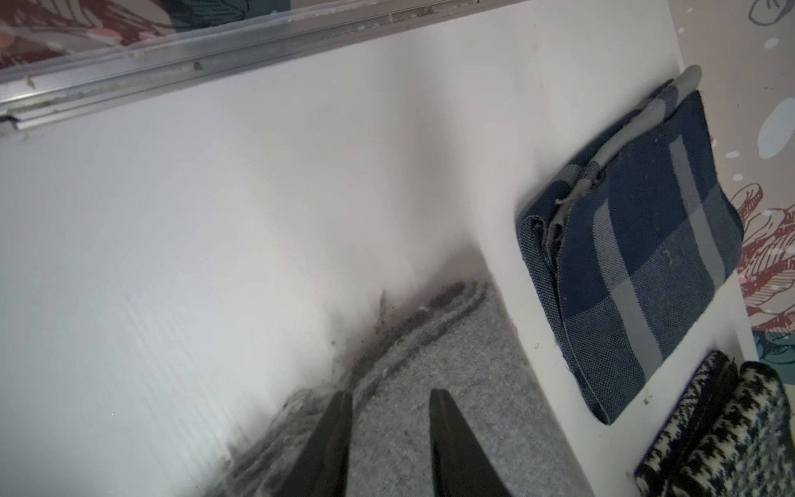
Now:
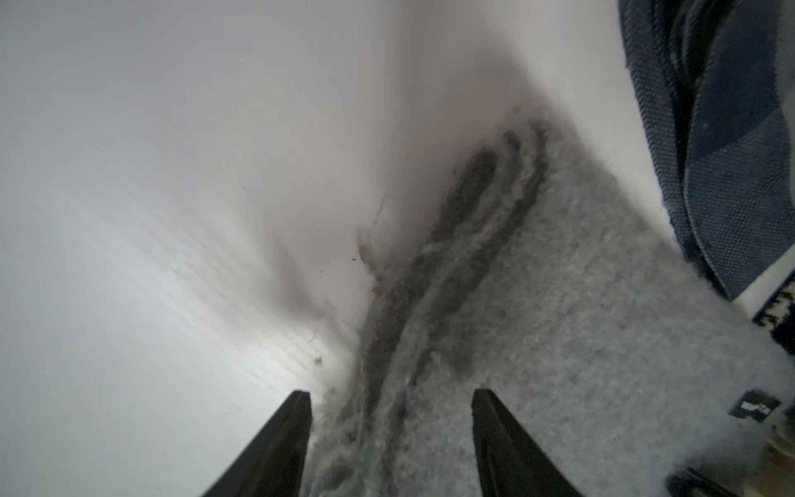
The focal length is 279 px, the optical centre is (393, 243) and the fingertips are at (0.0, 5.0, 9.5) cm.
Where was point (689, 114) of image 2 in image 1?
[557, 290]
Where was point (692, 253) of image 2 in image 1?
[580, 381]
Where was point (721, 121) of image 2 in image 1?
[575, 297]
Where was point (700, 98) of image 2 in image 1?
[558, 283]
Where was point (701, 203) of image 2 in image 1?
[578, 346]
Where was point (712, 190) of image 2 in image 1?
[583, 338]
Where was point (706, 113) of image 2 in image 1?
[565, 291]
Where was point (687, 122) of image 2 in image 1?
[557, 295]
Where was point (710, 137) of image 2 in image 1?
[571, 305]
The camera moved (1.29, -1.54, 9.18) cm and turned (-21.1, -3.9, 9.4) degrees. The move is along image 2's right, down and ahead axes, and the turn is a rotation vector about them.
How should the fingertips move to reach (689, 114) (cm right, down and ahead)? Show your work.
In image 1: (557, 290)
Lens distortion: small
Without the rotation = (557, 290) rotated by (21.1, 3.9, -9.4) degrees = (585, 155)
Disparity in x = 585 - 689 = -104 px
Pixels from centre = 585 - 393 = 192 px
Depth = (focal length · move right - pixels from centre · move ahead) / disparity = (279 · 1.29 - 192 · 9.18) / (-104) = (359.91 - 1762.56) / (-104) = -1402.65 / (-104) = 13.5 cm
Right of the camera ≈ 14.4 cm
Down from the camera ≈ -5.8 cm
Offset = (right, down, depth) - fingertips = (14.4, -5.8, 13.5) - (0.0, 5.0, 9.5) = (14.4, -10.8, 4.0) cm
Is that point where the fingertips would close? no
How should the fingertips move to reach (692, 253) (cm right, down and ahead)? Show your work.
In image 1: (580, 381)
Lens distortion: small
Without the rotation = (580, 381) rotated by (21.1, 3.9, -9.4) degrees = (602, 241)
Disparity in x = 602 - 692 = -90 px
Pixels from centre = 602 - 393 = 209 px
Depth = (focal length · move right - pixels from centre · move ahead) / disparity = (279 · 1.29 - 209 · 9.18) / (-90) = (359.91 - 1918.62) / (-90) = -1558.71 / (-90) = 17.3 cm
Right of the camera ≈ 18.7 cm
Down from the camera ≈ 0.6 cm
Offset = (right, down, depth) - fingertips = (18.7, 0.6, 17.3) - (0.0, 5.0, 9.5) = (18.7, -4.4, 7.8) cm
Is that point where the fingertips would close? no
